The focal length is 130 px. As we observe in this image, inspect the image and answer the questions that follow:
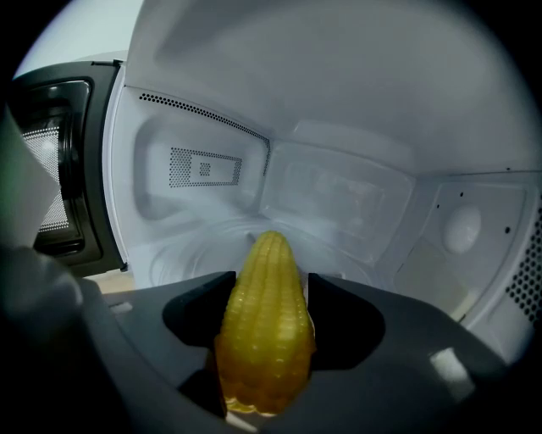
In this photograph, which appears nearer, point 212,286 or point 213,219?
point 212,286

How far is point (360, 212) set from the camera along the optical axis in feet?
0.683

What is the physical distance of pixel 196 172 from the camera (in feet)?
0.598

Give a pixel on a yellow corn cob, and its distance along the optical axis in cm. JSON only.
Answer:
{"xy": [267, 326], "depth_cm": 5.4}

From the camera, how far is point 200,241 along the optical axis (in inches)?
6.64

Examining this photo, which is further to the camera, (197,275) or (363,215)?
(363,215)

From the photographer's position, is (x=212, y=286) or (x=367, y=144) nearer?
(x=212, y=286)

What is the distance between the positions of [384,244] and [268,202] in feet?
0.849

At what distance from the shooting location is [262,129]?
0.669 ft

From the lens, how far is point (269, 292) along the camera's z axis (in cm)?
7.4

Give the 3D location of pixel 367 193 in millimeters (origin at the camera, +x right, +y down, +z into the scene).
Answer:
(171, -34, 195)

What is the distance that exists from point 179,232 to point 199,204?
5.9 cm

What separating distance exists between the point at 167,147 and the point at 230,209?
6.44 inches

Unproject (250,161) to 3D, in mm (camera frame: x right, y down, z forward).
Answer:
(-47, -112, 264)

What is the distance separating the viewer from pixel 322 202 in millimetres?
252

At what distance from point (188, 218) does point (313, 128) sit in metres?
0.249

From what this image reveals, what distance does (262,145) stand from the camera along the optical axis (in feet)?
0.824

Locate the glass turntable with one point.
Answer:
(204, 247)

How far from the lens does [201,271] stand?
4.77 inches
